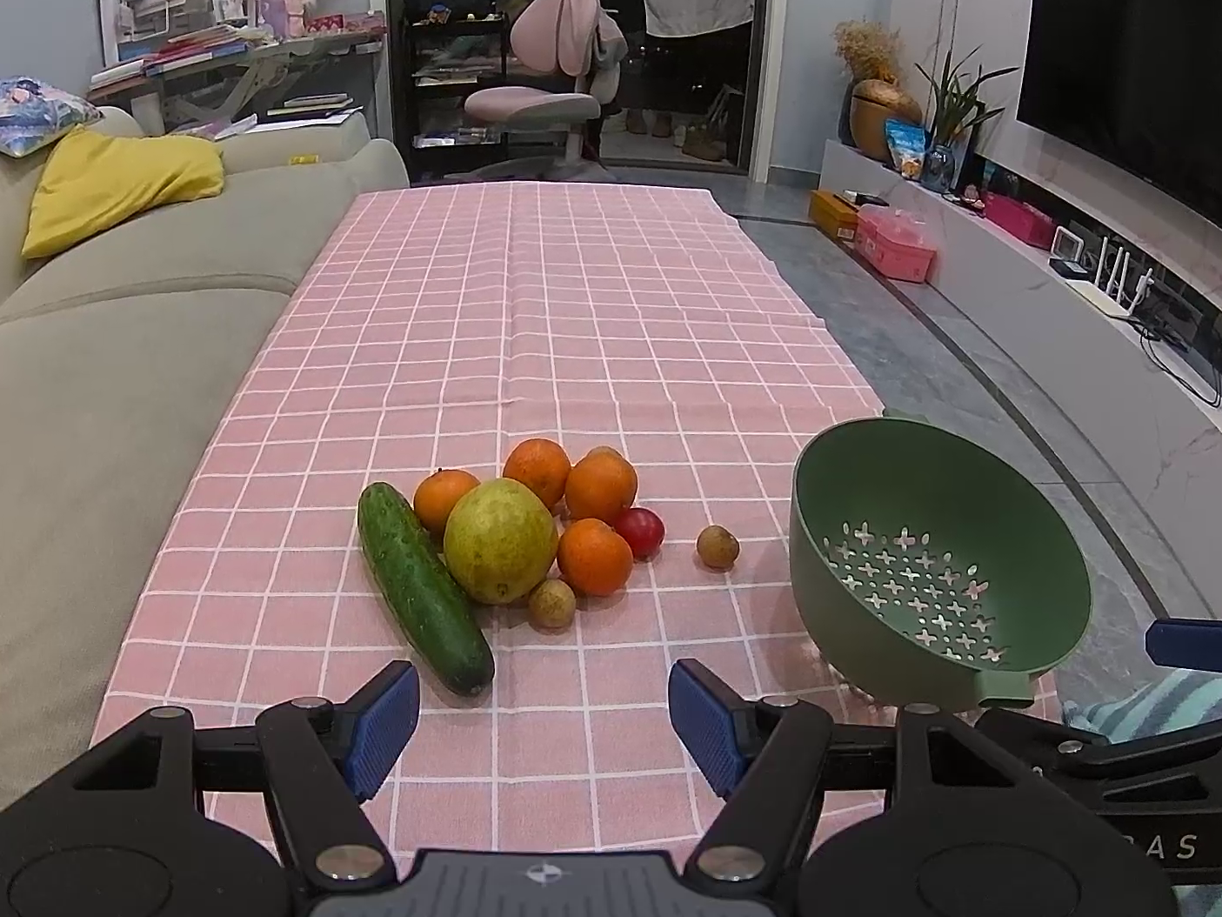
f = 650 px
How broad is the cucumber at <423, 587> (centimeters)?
That'd be about 3.7 centimeters.
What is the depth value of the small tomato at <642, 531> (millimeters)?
About 382 millimeters from the camera.
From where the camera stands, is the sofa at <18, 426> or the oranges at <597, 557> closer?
Pretty sure it's the oranges.
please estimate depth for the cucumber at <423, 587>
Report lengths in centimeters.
Depth: 32.4 centimeters.
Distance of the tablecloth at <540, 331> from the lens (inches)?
That's 23.6 inches.
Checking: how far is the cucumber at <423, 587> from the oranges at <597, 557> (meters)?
Roughly 0.093 meters in a straight line.
